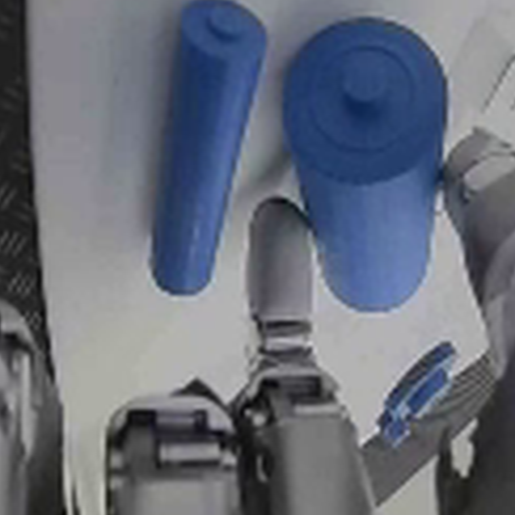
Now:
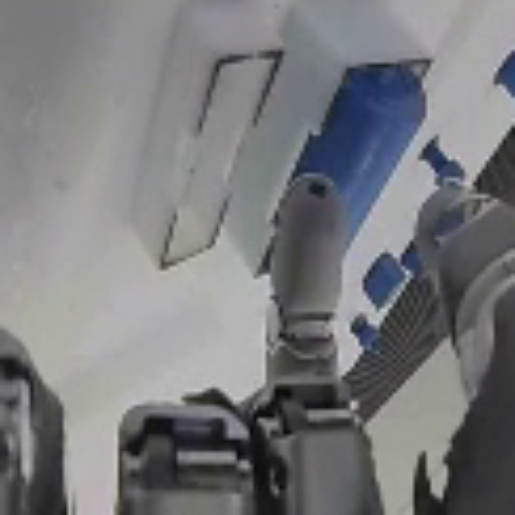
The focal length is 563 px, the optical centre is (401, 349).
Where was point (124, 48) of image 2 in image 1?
[445, 35]
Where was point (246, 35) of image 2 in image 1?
out of view
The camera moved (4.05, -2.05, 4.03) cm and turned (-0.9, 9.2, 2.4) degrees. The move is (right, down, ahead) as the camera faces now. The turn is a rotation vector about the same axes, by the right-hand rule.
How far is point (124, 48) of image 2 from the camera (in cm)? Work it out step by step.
Same point in image 1: (445, 35)
Lens distortion: too large to triangulate
Depth ≈ 9.6 cm
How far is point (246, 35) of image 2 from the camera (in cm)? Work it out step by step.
Same point in image 1: out of view, so can't triangulate
Depth ≈ 10.9 cm
